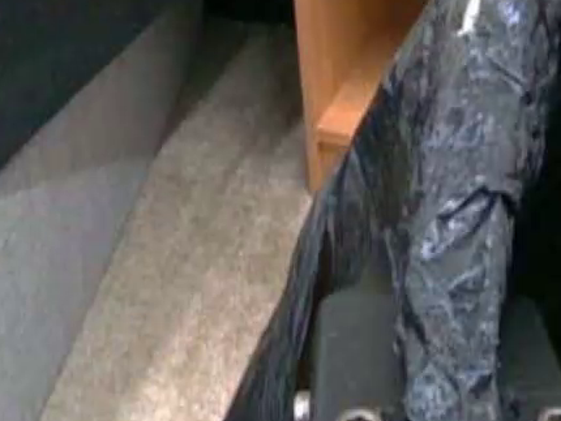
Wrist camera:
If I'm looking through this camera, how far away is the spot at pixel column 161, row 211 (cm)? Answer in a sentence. The spot at pixel column 161, row 211 has a depth from the camera of 74.7 cm.
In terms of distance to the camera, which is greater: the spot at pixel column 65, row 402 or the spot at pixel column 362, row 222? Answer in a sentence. Comparing the spot at pixel column 362, row 222 and the spot at pixel column 65, row 402, the more distant object is the spot at pixel column 65, row 402.
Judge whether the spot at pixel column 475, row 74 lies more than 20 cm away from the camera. No.
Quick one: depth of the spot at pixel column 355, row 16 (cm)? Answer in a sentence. The spot at pixel column 355, row 16 appears at a camera distance of 74.9 cm.
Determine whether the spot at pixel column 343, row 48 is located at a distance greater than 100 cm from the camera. No.
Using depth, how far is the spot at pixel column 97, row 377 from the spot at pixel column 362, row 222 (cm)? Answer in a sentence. The estimated distance from the spot at pixel column 362, row 222 to the spot at pixel column 97, row 377 is 49.8 cm.
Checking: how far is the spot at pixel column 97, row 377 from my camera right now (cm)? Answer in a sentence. From the viewpoint of this photo, the spot at pixel column 97, row 377 is 58.8 cm away.
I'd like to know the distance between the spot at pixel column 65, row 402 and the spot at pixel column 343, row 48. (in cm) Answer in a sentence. The estimated distance from the spot at pixel column 343, row 48 to the spot at pixel column 65, row 402 is 40.3 cm.
